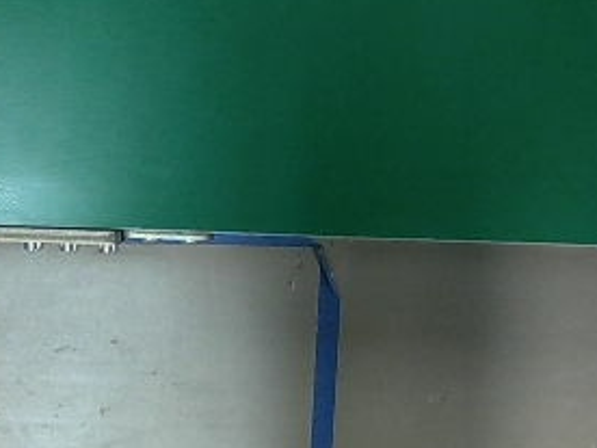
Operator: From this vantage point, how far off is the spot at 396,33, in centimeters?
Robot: 37.2 centimeters
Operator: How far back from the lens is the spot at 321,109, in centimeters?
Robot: 37.3 centimeters
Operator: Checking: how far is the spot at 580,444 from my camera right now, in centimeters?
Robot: 46.7 centimeters
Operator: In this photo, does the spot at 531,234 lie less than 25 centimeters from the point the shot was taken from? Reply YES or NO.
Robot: NO
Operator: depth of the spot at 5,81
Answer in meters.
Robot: 0.366 meters
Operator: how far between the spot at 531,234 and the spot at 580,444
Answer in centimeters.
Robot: 13.8 centimeters
